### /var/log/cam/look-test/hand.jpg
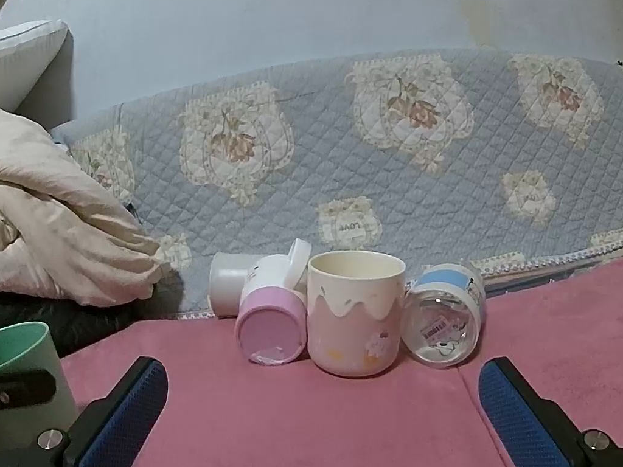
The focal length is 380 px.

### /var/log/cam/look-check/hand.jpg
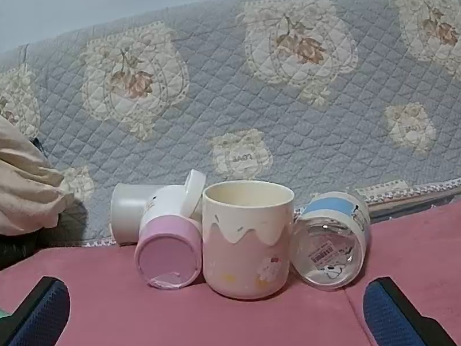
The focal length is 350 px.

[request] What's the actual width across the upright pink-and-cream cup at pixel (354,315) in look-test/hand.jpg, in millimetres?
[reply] 76 mm
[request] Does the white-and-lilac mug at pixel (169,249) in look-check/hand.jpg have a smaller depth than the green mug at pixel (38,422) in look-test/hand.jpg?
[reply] no
